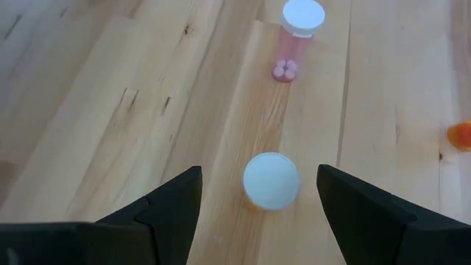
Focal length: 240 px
tool-frame planar gripper move to the white cap at pixel <295, 20>	right: 0.024 metres; up: 0.071 metres
side offset from the fingertips to the small pink bottle at pixel <298, 41>	right: 0.028 metres
side shift to align with the orange bottle at pixel <458, 133>	right: 0.157 metres
fingers-to-small pink bottle at pixel <298, 41> vertical offset, gripper frame	up: 0.059 metres
fingertip plane to the white cap at pixel <295, 20>	0.060 metres
distance camera to the orange bottle at pixel <458, 133>	0.179 metres
